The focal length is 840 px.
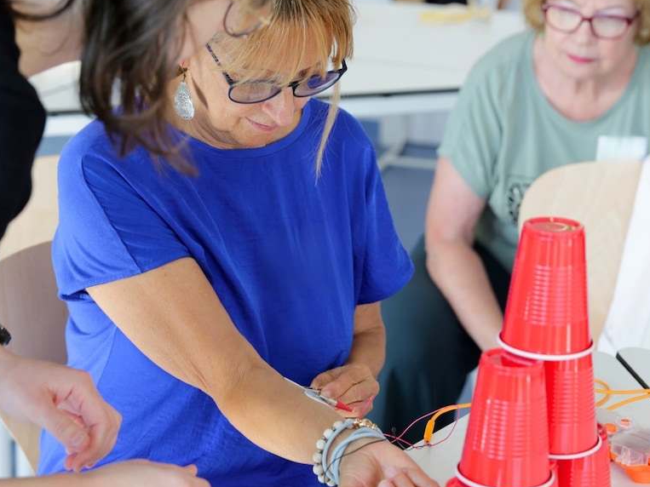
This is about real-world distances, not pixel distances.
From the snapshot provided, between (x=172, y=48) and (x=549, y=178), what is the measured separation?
3.99 feet

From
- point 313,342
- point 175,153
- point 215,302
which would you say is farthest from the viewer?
point 313,342

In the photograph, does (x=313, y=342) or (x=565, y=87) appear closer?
(x=313, y=342)

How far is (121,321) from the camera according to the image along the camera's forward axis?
114cm

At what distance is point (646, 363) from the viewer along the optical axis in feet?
4.33

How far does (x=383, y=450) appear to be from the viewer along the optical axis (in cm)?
98

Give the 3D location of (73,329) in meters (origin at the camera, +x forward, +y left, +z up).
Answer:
(1.31, 0.39, -0.13)

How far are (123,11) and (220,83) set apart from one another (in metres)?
0.46

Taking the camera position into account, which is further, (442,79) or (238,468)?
(442,79)

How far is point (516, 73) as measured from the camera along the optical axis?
2.03 metres

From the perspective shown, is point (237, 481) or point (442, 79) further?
point (442, 79)

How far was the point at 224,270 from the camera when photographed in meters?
1.25

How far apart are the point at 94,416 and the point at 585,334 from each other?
0.54 m

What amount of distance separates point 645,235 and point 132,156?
3.62ft

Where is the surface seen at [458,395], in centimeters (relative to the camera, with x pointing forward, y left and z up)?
(202, -32, -36)

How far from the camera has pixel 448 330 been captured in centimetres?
197

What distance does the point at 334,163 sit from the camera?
1.40 meters

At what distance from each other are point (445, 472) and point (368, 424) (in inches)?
4.5

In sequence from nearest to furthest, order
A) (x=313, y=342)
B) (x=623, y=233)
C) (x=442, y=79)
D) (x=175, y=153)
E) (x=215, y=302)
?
(x=175, y=153) < (x=215, y=302) < (x=313, y=342) < (x=623, y=233) < (x=442, y=79)

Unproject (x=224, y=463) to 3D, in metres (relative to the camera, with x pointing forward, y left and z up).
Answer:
(1.29, 0.15, -0.34)

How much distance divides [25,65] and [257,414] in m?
0.57

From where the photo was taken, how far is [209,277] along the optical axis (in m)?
1.23

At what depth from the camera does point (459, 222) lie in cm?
204
